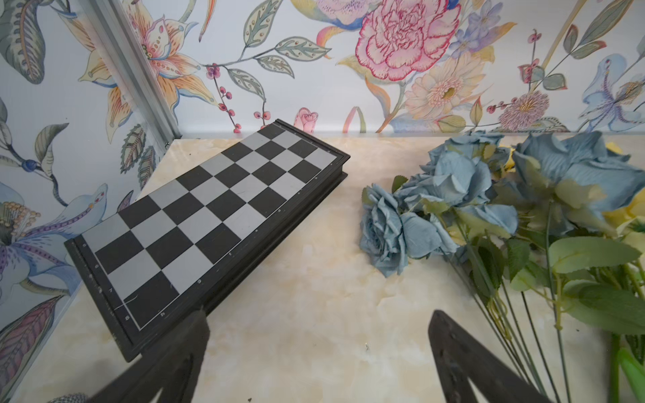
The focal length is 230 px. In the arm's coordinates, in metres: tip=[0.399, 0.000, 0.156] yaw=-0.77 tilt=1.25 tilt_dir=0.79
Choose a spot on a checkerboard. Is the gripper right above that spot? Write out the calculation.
Checkerboard: pixel (171, 244)
Where the gripper would land: (316, 381)
Offset right in the picture ~ -0.155 m
Offset up in the picture ~ 0.105 m
Picture right, in the arm's axes = (cos(yaw), sin(yaw)) = (cos(-0.77), sin(-0.77)) = (0.718, -0.696)
Picture up, in the arm's axes = (-sin(yaw), cos(yaw)) = (0.696, 0.718)
Move = offset right * picture right + offset up * picture up = -0.155 * (0.718, -0.696) + 0.105 * (0.696, 0.718) = (-0.038, 0.183) m
Target = tip + move = (0.399, 0.000) + (-0.038, 0.183) = (0.361, 0.183) m
Length of the move = sqrt((-0.038)**2 + 0.183**2) = 0.187 m
Lined up (within 0.02 m)? 0.187 >= 0.02, so no
